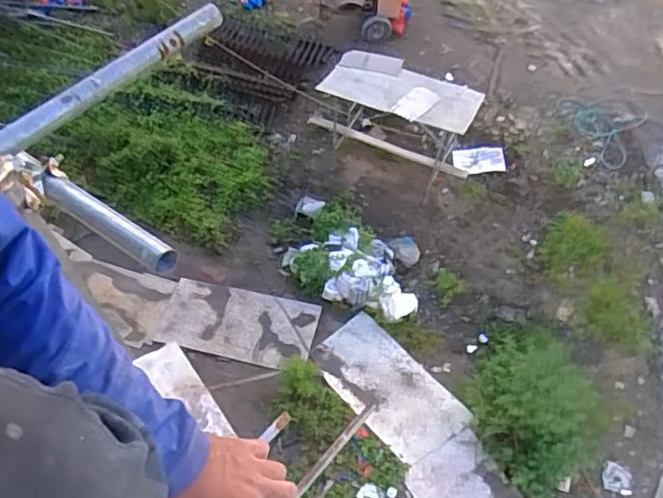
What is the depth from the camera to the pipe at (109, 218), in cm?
98.7
